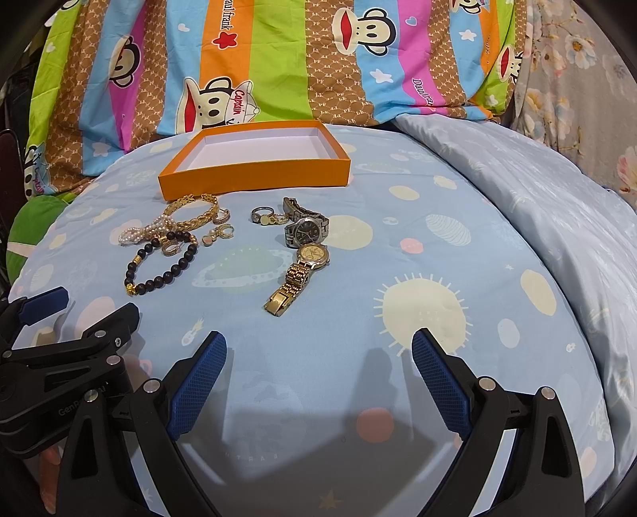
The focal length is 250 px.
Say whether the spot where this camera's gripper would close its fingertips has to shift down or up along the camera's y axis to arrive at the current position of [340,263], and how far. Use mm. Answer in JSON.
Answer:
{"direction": "up", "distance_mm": 40}

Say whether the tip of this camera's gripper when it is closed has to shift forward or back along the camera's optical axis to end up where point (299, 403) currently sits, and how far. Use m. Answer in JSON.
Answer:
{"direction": "back", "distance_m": 0.019}

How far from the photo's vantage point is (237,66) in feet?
1.443

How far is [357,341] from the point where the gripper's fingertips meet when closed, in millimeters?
22

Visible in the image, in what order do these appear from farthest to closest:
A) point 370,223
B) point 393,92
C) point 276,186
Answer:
point 393,92, point 276,186, point 370,223

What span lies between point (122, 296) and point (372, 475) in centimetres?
20.1

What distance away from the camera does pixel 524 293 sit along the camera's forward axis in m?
0.161

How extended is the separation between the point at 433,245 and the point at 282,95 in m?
0.528

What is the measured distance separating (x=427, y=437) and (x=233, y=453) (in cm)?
9.7

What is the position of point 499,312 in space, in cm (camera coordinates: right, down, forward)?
(13.5, 3.4, 14.8)

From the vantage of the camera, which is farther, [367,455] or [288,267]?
[288,267]

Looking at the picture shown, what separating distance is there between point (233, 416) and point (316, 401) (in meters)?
0.043

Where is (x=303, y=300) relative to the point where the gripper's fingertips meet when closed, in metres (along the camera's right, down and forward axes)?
(-0.011, -0.016, 0.024)

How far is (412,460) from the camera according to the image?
8.8 centimetres

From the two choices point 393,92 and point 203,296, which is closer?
point 203,296

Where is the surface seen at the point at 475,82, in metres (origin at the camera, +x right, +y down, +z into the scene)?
(0.533, -0.634, 0.535)

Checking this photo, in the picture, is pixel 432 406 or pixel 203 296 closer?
pixel 432 406

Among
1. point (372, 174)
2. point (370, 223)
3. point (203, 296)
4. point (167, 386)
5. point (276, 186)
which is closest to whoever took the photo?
point (167, 386)

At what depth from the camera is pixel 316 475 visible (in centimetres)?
8.5

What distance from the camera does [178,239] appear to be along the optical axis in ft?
0.611

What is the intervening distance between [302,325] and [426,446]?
0.326 feet

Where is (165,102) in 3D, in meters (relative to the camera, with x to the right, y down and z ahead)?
(-0.409, -0.436, 0.446)

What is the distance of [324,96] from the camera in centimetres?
50.5

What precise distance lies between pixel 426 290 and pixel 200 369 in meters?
0.147

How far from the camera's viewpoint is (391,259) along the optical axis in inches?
7.14

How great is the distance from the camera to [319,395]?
114 mm

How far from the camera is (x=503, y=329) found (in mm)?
138
